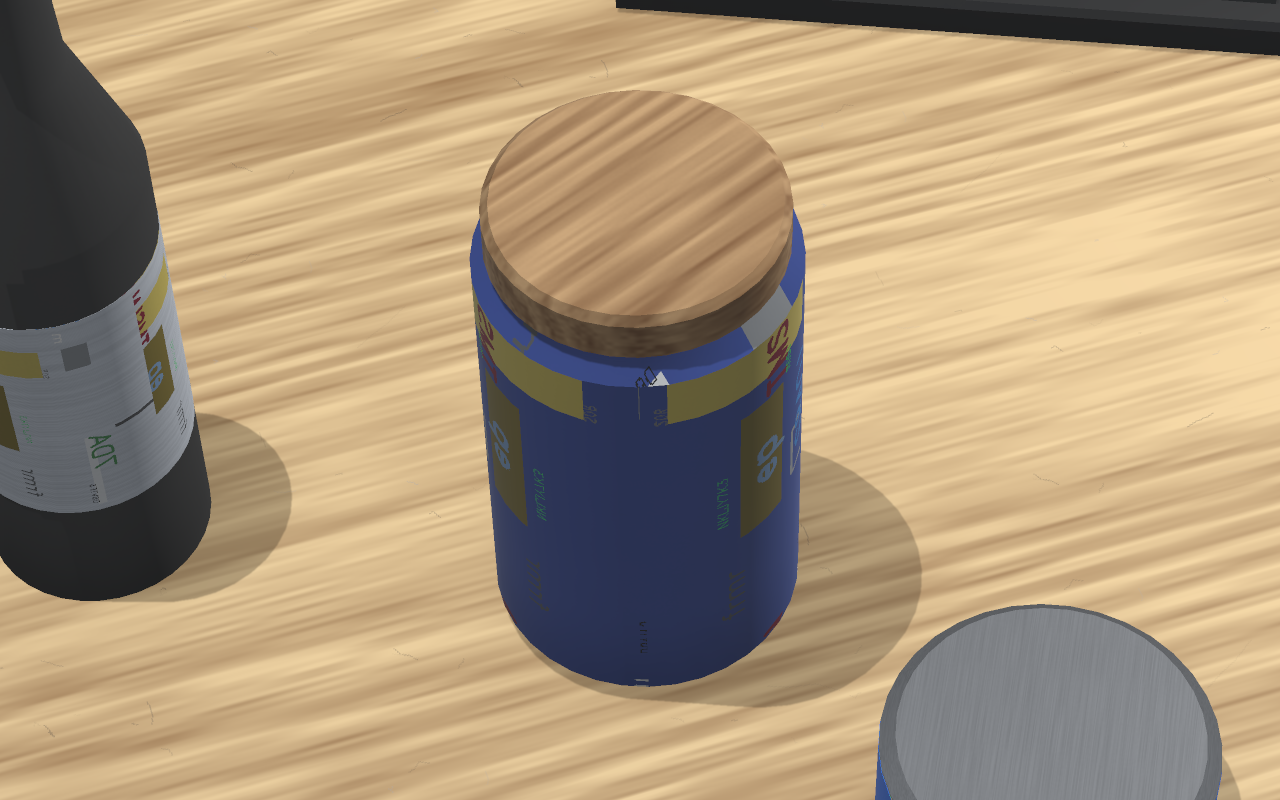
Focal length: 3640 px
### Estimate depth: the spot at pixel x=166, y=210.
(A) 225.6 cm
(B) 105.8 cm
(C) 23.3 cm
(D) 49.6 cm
(B) 105.8 cm

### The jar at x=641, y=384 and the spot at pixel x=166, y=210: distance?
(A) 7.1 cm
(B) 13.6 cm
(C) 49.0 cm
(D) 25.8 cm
(D) 25.8 cm

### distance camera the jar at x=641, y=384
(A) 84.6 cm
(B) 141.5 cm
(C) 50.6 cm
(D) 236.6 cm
(A) 84.6 cm

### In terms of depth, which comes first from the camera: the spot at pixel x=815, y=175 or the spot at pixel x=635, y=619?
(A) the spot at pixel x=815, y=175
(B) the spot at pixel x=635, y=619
(B) the spot at pixel x=635, y=619

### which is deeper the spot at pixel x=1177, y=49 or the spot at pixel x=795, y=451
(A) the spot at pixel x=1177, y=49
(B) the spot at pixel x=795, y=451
(A) the spot at pixel x=1177, y=49

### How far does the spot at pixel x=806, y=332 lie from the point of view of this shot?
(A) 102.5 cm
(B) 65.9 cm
(A) 102.5 cm

